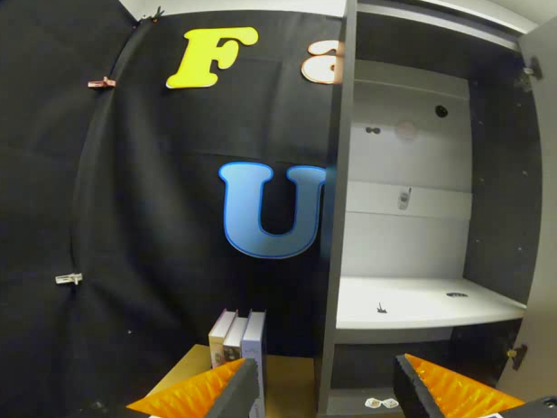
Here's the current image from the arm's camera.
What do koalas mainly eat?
Koalas mainly eat eucalyptus leaves.

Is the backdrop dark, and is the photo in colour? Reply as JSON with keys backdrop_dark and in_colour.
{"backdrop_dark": true, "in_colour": true}

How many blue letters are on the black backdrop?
One blue letter

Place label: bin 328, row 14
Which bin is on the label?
The label says bin 328.

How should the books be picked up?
Grip one gently by both sides of its spine and lift it slowly so its neighbours don't topple.

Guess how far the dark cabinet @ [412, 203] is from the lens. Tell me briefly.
Approximately 61.8 centimetres.

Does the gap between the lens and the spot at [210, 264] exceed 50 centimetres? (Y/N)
Y.

